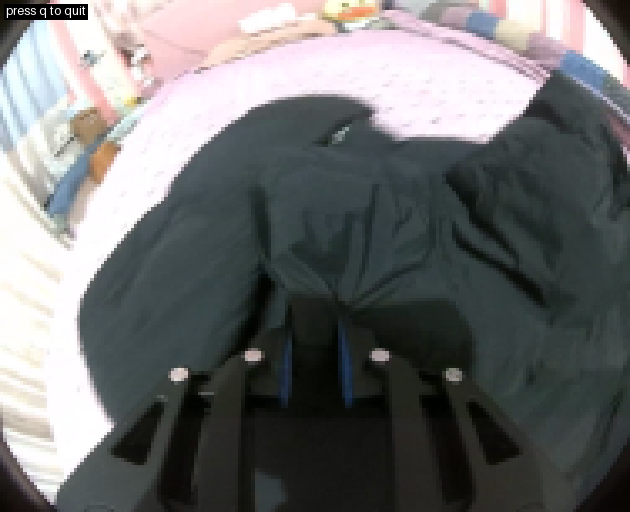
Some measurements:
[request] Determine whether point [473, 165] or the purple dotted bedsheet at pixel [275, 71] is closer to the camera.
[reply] That's point [473, 165].
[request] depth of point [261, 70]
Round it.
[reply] 22 inches, roughly.
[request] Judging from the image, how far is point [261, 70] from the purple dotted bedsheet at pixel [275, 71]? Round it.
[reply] Best guess: 3 inches.
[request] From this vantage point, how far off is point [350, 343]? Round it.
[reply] I'd estimate 3 inches.
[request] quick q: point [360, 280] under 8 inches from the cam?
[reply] yep
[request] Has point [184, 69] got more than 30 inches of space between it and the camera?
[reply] yep
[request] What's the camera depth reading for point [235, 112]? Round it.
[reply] About 16 inches.
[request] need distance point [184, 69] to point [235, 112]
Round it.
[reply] approx 46 inches
